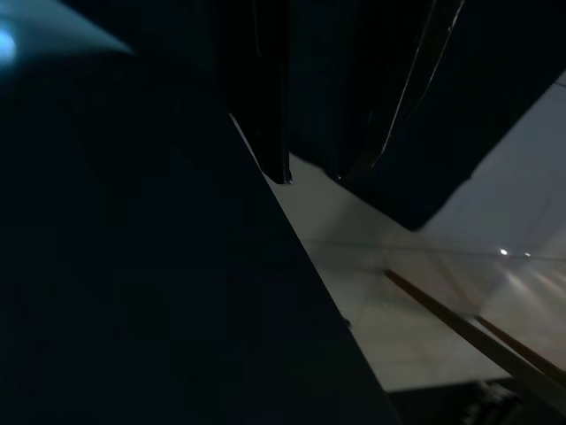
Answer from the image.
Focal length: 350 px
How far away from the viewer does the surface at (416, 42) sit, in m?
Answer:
0.062 metres.
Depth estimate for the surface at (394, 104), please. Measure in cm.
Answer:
7.3 centimetres.
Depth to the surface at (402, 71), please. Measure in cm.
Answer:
6.6 centimetres.
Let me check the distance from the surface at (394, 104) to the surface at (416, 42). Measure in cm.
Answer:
1.3 centimetres.
